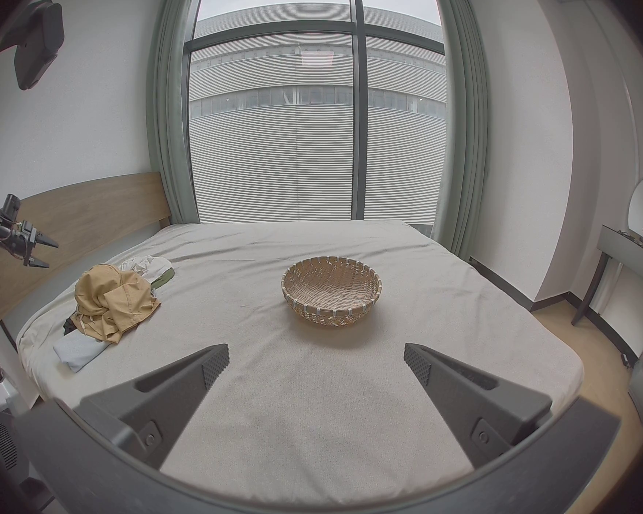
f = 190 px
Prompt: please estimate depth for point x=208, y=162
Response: Looks like 4.3 ft.

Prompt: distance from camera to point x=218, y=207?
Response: The camera is 4.8 ft from point x=218, y=207.

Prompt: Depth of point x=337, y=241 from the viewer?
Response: I'd say 3.3 ft.

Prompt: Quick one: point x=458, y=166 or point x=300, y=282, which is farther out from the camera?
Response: Point x=458, y=166 is further away.

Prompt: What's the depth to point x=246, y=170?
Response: It's 4.5 ft away.

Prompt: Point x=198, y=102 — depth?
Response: About 3.6 ft from the camera.

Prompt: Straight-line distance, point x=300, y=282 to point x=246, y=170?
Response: Roughly 4.0 ft.

